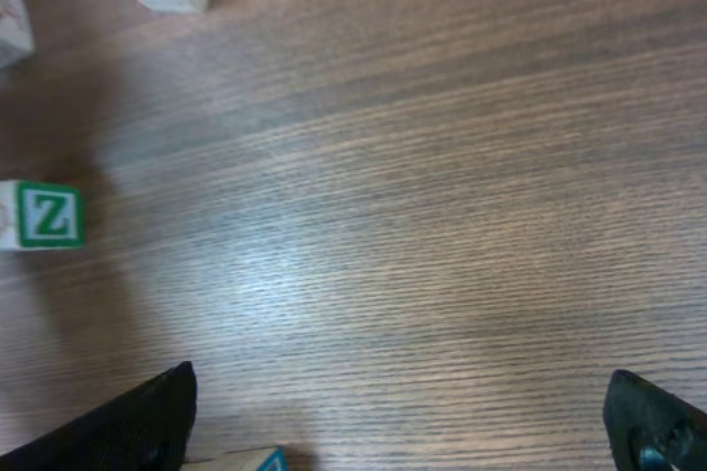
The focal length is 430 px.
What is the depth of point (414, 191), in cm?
17.5
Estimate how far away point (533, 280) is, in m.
0.165
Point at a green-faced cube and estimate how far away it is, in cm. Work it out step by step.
Position in the image: (33, 209)
Edges: (34, 182), (34, 249)
Span in the image = 249 - 182 = 67 px
True span: about 3.0 cm
Distance from the camera = focal length * true span / span in the image = 430 * 3.0 / 67 = 19.3 cm
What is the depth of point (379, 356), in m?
0.178
